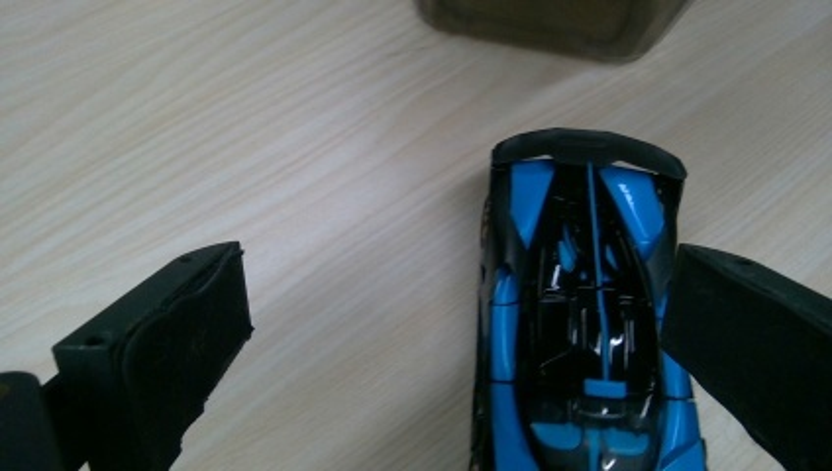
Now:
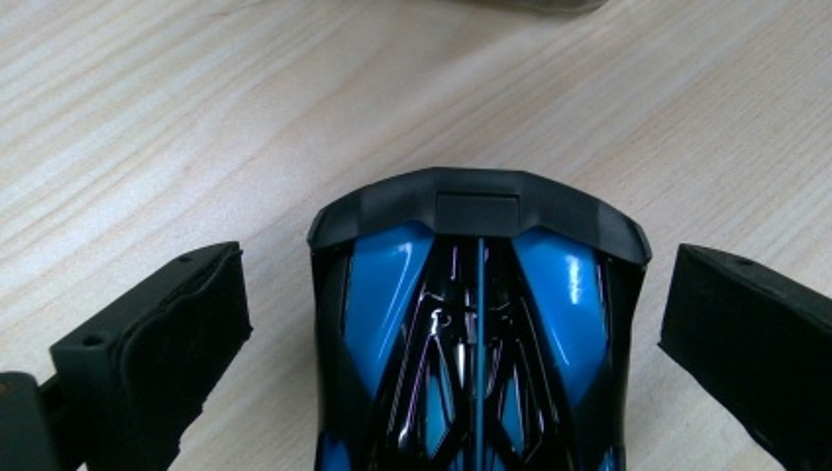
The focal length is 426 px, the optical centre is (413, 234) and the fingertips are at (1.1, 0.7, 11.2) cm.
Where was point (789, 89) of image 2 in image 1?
[768, 111]
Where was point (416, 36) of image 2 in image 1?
[521, 71]
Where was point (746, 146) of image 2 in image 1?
[742, 143]
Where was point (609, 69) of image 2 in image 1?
[647, 95]
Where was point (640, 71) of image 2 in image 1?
[668, 97]
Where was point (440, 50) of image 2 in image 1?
[536, 80]
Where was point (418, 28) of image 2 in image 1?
[522, 66]
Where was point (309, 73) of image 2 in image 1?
[452, 90]
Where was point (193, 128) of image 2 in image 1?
[380, 117]
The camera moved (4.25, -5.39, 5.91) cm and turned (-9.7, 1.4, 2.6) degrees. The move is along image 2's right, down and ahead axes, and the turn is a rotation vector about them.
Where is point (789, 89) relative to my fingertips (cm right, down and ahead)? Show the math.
Match in image 1: (768, 111)
Lens distortion: small
Without the rotation = (768, 111) rotated by (9.7, -1.4, -2.6) degrees = (767, 14)
Shift in y = 14 - 89 = -75 px
Pixels from centre = 14 - 234 = -220 px
Depth = (focal length * move down - pixels from centre * move ahead) / shift = (426 * (-5.39) - (-220) * 5.91) / (-75) = (-2296.14 - (-1300.2)) / (-75) = -995.94 / (-75) = 13.3 cm
Right of the camera ≈ 11.9 cm
Down from the camera ≈ -4.6 cm
Offset = (right, down, depth) - fingertips = (11.9, -4.6, 13.3) - (1.1, 0.7, 11.2) = (10.8, -5.3, 2.1) cm
Between the fingers? no
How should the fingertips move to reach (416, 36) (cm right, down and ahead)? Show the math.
Match in image 1: (521, 71)
Lens distortion: small
Without the rotation = (521, 71) rotated by (9.7, -1.4, -2.6) degrees = (509, -22)
Shift in x = 509 - 416 = 93 px
Pixels from centre = 509 - 413 = 96 px
Depth = (focal length * move right - pixels from centre * move ahead) / shift = (426 * 4.25 - 96 * 5.91) / 93 = (1810.5 - 567.36) / 93 = 1243.14 / 93 = 13.4 cm
Right of the camera = (x - centre x) * depth / focal length = (416 - 413) * 13.4 / 426 = 0.1 cm
Down from the camera = (y - centre y) * depth / focal length = (36 - 234) * 13.4 / 426 = -6.2 cm
Offset = (right, down, depth) - fingertips = (0.1, -6.2, 13.4) - (1.1, 0.7, 11.2) = (-1.0, -6.9, 2.2) cm
Between the fingers? no
